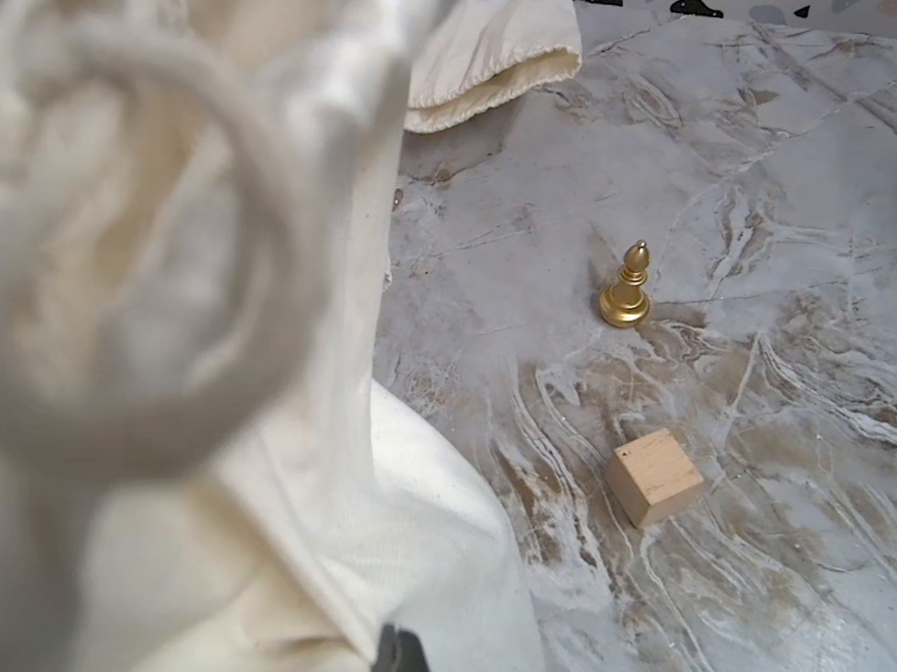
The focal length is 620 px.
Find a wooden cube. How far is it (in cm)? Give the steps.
Location: (653, 474)
Opposite edges: (616, 499), (685, 455)
Size in the image = √((685 − 616)² + (499 − 455)²) = 82 px
Real size ≈ 3.9 cm
Depth = focal length × real size / size in the image = 620 × 3.9 / 82 = 29.5 cm
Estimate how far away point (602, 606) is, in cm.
29.0
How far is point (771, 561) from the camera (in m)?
0.295
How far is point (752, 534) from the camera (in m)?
0.302
